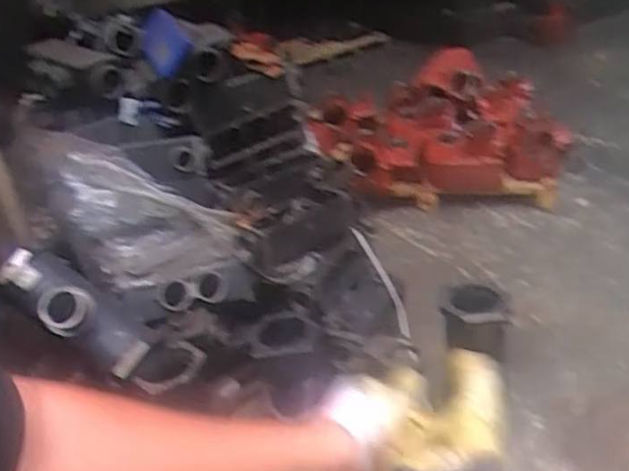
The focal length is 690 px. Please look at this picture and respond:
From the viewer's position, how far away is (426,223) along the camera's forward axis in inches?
107.01

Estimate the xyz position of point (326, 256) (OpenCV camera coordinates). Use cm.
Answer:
(3.6, 6.1, 199.9)

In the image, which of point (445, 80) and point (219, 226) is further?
point (445, 80)

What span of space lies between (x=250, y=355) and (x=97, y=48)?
89.6 cm

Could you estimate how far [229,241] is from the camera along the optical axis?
6.151ft

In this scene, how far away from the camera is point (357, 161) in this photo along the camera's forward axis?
268.0cm

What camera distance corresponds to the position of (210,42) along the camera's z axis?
169.1 cm

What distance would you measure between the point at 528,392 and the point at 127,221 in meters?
1.209

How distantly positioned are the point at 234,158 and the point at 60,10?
64.6cm

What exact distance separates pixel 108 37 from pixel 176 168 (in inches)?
15.31

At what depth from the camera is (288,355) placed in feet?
5.395

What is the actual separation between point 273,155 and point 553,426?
1099mm

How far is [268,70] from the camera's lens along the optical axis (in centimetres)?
188.6

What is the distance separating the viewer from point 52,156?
170.3cm

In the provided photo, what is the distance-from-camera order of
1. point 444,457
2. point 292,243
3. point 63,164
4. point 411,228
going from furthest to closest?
point 411,228
point 292,243
point 63,164
point 444,457

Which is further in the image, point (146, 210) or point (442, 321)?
point (442, 321)

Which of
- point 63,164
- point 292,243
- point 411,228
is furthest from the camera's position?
point 411,228

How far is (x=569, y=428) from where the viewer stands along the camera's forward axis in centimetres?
189.1

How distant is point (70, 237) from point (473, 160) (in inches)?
62.08

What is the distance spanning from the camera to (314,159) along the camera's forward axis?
2.031m

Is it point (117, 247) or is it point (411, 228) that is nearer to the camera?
point (117, 247)

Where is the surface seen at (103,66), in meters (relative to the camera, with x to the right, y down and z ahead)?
(-0.537, -0.432, 1.756)

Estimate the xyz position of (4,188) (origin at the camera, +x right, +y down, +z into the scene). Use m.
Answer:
(-0.835, -0.126, 1.855)
